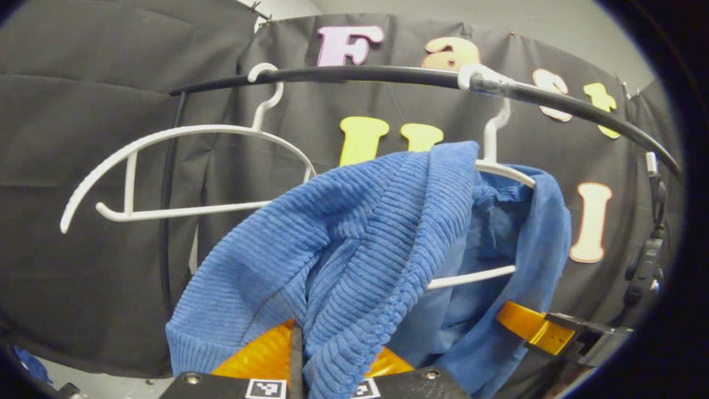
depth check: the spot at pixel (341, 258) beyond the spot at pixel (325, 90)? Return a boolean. False
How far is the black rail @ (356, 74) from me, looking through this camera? 22 centimeters or so.
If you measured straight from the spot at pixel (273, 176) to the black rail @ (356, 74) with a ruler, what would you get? My estimate is 71 centimeters.
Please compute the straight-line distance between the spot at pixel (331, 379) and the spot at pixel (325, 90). 97 centimeters
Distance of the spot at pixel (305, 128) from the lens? Roughly 87 centimeters from the viewpoint.
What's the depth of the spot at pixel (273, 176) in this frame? That's 87 centimeters.
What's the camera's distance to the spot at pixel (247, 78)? The camera is 26 centimeters from the spot at pixel (247, 78).
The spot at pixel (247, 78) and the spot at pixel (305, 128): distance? Best guess: 62 centimeters.
